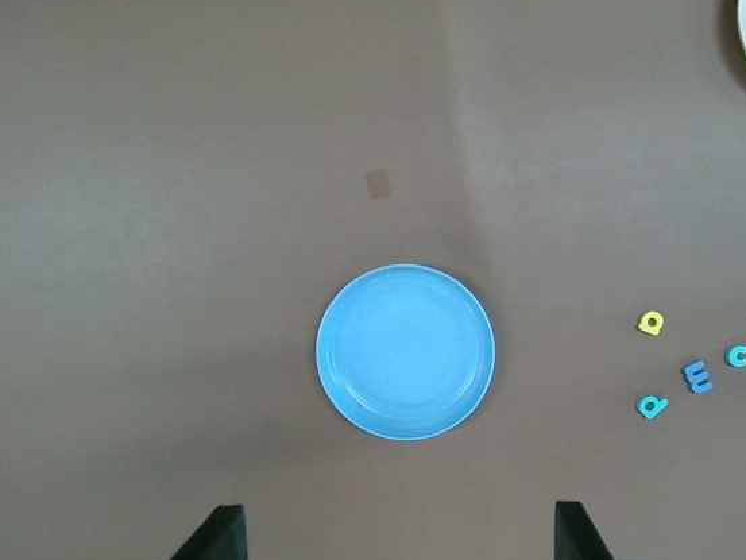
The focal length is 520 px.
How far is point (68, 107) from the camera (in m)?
0.56
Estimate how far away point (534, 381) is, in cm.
60.8
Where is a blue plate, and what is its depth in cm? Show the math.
Pixel: (406, 339)
Opposite edges: (316, 352), (494, 352)
Span in pixels = 494 - 316 = 178 px
Actual span ~ 19.8 cm
Depth = focal length * actual span / span in pixels = 520 * 19.8 / 178 = 57.8 cm
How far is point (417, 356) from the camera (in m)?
0.60
